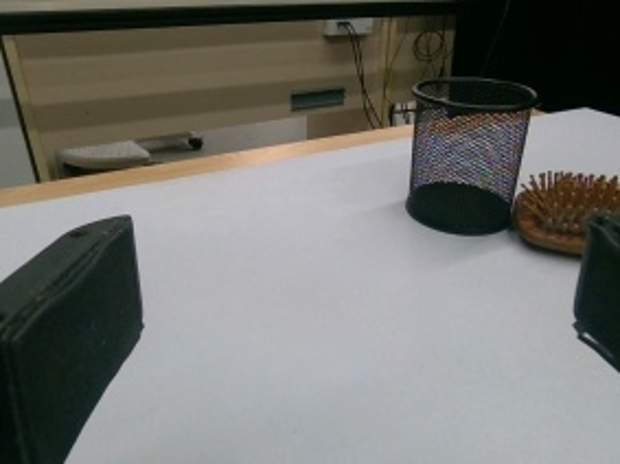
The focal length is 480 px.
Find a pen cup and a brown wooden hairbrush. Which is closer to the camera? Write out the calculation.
Pen cup: pixel (474, 110), depth: about 30.8 cm
Brown wooden hairbrush: pixel (561, 200), depth: about 35.0 cm
Depths: 30.8 < 35.0
Closer to the camera: pen cup
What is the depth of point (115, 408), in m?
0.211
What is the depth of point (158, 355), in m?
0.241
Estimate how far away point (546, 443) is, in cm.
19.7
